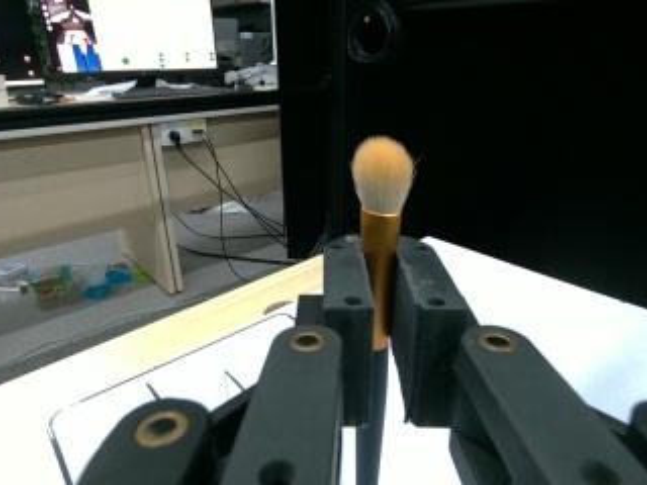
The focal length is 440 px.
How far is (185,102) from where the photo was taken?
109.4cm

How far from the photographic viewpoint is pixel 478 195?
4.033 feet

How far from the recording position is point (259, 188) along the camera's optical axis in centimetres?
191.1

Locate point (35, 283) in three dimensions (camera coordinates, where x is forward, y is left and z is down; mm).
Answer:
(1798, 1158, 167)

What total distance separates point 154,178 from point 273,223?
662 millimetres

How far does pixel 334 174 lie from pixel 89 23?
107.4 cm

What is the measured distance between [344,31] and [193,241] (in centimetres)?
138.4

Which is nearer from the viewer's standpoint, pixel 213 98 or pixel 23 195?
pixel 213 98

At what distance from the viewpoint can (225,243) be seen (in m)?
2.240

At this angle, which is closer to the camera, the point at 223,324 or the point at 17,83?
the point at 223,324

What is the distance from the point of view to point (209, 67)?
75.01 inches

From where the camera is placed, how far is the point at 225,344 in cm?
24.4

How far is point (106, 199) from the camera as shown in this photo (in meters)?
1.539

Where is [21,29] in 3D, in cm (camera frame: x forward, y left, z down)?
(155.6, 105.0, -74.2)

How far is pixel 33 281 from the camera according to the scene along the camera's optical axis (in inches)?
71.44

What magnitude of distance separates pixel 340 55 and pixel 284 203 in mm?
514

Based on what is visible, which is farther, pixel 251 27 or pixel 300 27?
pixel 251 27

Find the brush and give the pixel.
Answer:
[381, 229]
